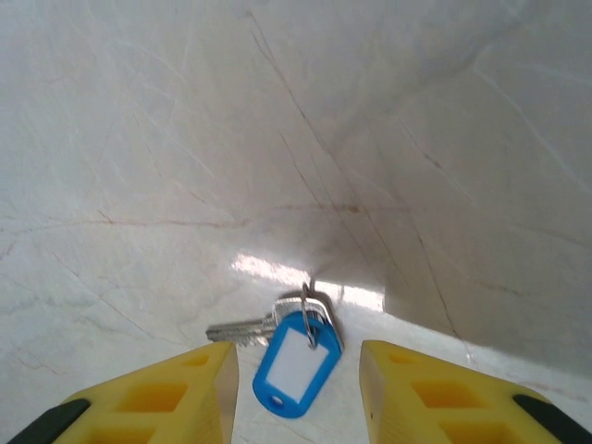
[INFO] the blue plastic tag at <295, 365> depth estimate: 12 cm
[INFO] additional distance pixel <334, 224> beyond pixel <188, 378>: 3 cm
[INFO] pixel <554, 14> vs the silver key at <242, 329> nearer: Pixel <554, 14>
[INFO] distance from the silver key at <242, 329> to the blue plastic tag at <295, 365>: 2 cm
